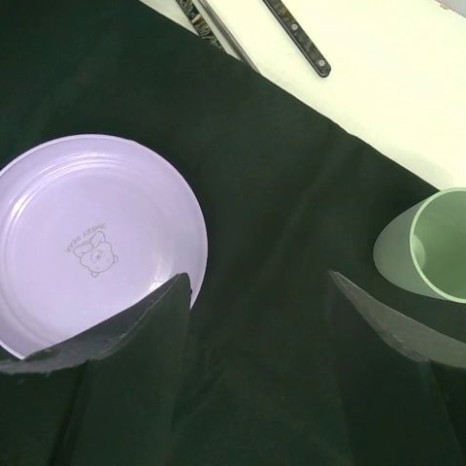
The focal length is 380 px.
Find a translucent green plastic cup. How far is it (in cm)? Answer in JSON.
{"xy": [450, 248], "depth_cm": 32.1}
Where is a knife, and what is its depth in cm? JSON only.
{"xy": [291, 23], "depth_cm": 37.2}
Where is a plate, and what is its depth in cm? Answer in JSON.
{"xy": [86, 223], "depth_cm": 33.4}
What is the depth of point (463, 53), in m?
0.388
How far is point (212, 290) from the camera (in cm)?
33.5
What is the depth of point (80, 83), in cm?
35.5
